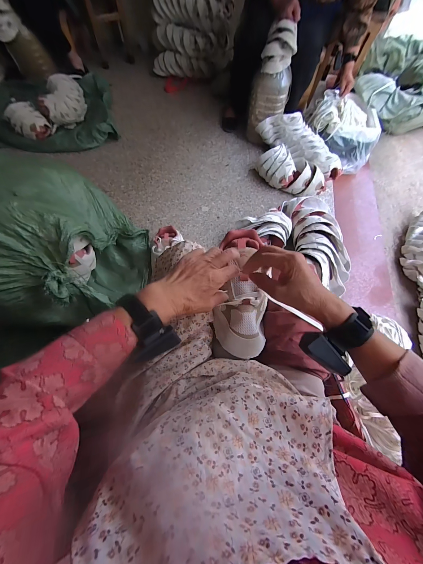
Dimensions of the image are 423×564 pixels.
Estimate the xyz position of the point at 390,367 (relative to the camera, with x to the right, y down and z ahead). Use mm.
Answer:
(221, 106, 280)

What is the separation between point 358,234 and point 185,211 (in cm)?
88.2

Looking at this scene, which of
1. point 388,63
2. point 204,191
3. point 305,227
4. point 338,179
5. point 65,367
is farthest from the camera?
point 388,63

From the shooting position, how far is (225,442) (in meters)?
0.23

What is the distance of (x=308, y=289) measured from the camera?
30.7cm

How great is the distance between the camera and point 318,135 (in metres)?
1.25

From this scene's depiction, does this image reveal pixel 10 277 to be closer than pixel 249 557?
No

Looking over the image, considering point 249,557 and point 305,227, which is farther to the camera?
point 305,227

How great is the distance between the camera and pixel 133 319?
0.929ft

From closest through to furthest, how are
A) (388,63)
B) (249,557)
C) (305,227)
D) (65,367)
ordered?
(249,557) < (65,367) < (305,227) < (388,63)

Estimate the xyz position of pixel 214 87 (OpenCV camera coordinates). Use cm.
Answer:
(2.2, -142.4, 165.9)

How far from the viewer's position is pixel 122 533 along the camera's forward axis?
0.16 meters

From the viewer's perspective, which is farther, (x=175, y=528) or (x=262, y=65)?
(x=262, y=65)

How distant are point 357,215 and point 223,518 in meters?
1.37

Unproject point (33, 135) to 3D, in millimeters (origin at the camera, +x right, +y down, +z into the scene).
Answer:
(-967, -791, 1229)

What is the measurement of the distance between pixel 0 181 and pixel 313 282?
908 millimetres

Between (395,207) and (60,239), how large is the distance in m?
1.59

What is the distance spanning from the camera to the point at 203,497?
0.19m

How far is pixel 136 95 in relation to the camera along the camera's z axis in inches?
60.76

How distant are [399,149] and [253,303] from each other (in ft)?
6.18

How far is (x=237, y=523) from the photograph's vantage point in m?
0.17

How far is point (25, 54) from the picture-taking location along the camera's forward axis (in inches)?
54.53

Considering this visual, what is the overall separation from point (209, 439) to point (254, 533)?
0.258 feet
